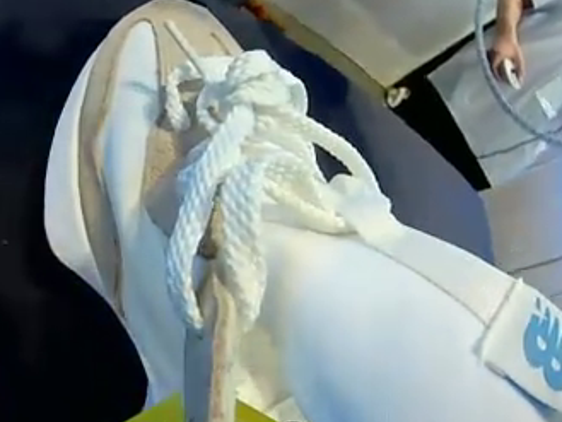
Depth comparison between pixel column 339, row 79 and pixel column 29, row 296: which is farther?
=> Pixel column 339, row 79
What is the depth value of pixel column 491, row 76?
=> 22.1in
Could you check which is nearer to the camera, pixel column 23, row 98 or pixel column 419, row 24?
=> Pixel column 23, row 98
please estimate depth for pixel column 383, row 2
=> 80.9in
